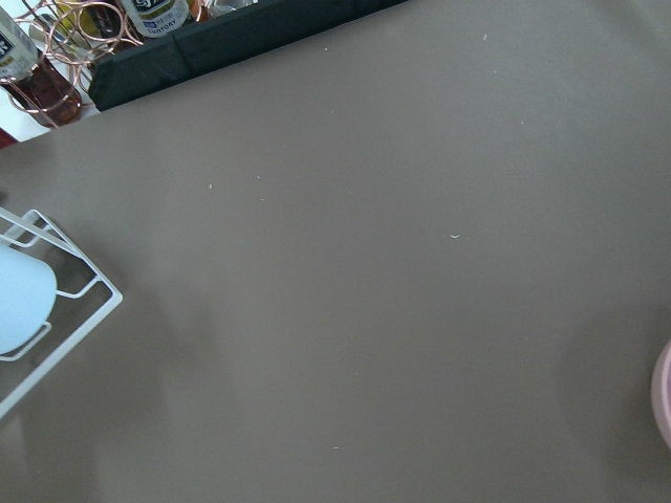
Going by depth from the camera, is point <12, 58> the nearer one relative to point <177, 307>?
A) Yes B) No
-> B
Going by depth from the camera, is point <668, 433> the nearer one relative to point <552, 71>?
A) Yes B) No
-> A
What distance is there between point <241, 431> and point <506, 352>?
A) 107 millimetres B) 218 millimetres
-> B
